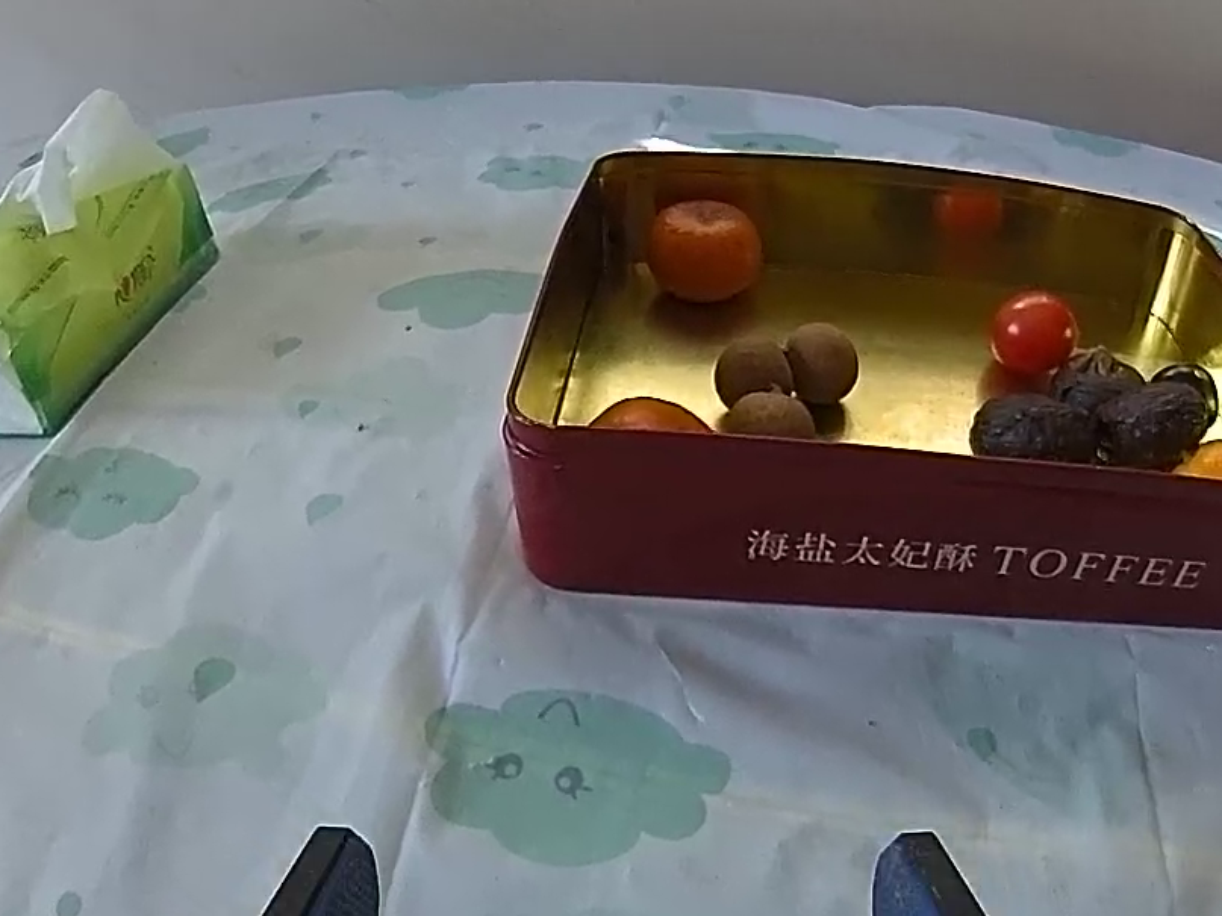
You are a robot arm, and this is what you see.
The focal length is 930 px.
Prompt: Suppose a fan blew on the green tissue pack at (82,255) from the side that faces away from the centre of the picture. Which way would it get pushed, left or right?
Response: Right

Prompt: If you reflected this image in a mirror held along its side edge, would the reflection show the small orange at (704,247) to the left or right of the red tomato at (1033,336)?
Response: Right

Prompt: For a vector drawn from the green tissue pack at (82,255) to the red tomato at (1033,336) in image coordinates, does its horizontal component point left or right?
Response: Right

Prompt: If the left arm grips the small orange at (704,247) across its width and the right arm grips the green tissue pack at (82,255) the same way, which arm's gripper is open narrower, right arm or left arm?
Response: Left arm

